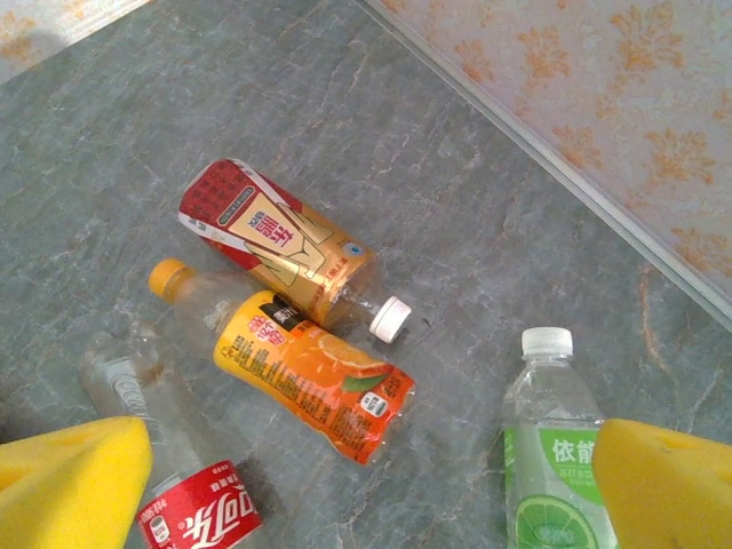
To keep a tool well away from the green-labelled bottle located at (555, 459), on which side of the orange juice bottle located at (308, 378) should it wait, right or left in the image?
Left.

If a spotlight sweeping sideways lit the green-labelled bottle located at (555, 459) first and then the orange juice bottle located at (308, 378), which way was it moving, left or right?
Left.

